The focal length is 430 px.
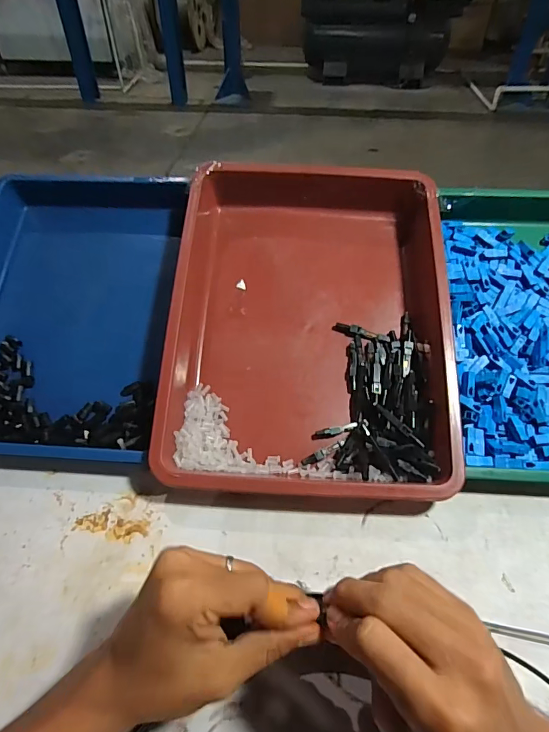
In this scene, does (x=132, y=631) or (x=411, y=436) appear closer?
(x=132, y=631)

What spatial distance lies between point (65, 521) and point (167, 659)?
0.195 m

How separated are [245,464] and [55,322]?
10.21 inches

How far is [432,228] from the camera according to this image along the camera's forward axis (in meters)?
0.448

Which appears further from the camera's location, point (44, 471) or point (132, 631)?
point (44, 471)

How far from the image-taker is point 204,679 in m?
0.224

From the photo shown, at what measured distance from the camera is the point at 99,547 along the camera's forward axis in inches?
14.03

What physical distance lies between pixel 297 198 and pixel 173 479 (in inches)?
13.51

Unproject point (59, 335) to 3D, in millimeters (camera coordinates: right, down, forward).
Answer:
(-230, -33, 461)

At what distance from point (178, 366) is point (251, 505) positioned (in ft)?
0.492

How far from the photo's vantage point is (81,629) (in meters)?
0.315

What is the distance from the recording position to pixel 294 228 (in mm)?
502

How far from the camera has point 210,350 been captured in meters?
0.447

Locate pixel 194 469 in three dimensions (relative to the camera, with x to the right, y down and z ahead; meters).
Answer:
(-0.072, 0.093, 0.388)

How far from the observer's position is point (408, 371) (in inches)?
16.77

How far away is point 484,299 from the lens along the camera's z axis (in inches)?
17.92

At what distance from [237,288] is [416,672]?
0.376m

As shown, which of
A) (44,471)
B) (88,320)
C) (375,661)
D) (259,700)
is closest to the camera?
(375,661)

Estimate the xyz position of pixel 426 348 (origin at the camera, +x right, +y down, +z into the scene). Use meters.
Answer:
(0.152, -0.018, 0.431)

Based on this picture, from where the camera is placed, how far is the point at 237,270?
1.584 feet

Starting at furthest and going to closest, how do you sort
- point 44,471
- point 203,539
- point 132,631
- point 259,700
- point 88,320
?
point 88,320, point 44,471, point 203,539, point 259,700, point 132,631

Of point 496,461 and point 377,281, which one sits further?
point 377,281

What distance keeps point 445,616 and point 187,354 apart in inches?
12.27
